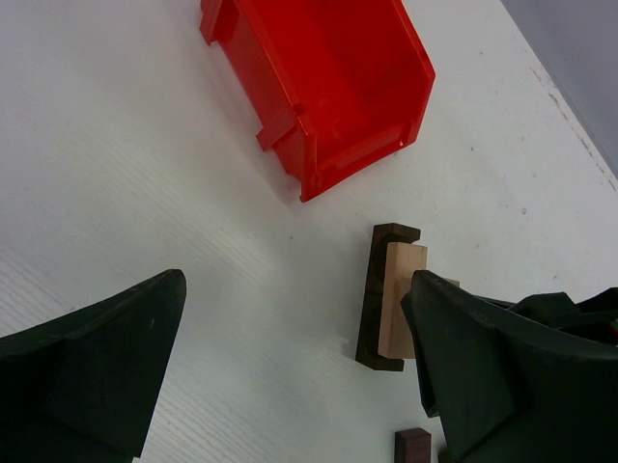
[request] Lateral shift needed to align the end effector with the red bin at (335, 74)?
[reply] Right: 2.8 cm
[request] How far in front of the end effector tip, along its axis, is the red bin at (335, 74)?
[reply] 24.3 cm
